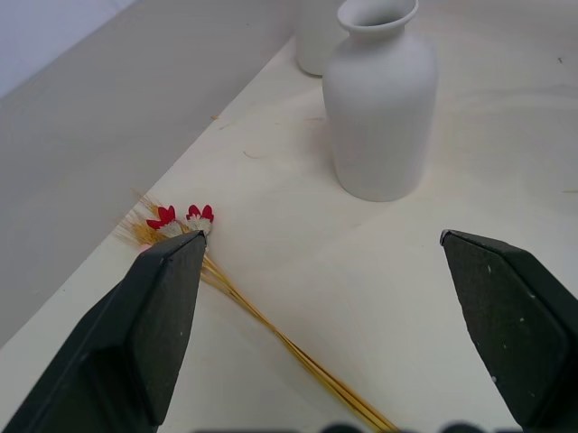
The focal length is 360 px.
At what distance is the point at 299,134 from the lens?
35.8cm

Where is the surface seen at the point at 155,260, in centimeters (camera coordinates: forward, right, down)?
(7.4, -2.8, 0.9)

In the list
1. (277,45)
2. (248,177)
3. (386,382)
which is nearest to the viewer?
(386,382)

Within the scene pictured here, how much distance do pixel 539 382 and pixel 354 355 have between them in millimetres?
170

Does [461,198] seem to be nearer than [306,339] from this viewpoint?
No

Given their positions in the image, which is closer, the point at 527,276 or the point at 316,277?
the point at 527,276

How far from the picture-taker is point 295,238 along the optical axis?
0.288 metres

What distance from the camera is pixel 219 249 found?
29.8cm

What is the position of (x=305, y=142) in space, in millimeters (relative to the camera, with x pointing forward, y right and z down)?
(350, 16, -75)

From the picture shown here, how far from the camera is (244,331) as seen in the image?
0.250 m

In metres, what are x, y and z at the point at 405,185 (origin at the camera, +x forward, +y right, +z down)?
(0.281, 0.092, -0.026)

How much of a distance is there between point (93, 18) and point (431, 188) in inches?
25.69

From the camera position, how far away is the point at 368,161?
0.257m

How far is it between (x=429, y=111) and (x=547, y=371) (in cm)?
21.2

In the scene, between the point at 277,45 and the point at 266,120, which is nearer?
the point at 266,120

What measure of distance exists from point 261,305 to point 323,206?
3.86 inches

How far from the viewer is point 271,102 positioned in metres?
0.399

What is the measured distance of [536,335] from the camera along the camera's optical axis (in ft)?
0.212

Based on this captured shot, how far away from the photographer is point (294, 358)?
231mm

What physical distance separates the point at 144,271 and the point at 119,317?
1.2cm

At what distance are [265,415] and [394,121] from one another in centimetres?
20.1

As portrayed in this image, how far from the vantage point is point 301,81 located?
1.345 ft

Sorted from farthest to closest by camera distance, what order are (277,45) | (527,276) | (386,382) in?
(277,45), (386,382), (527,276)
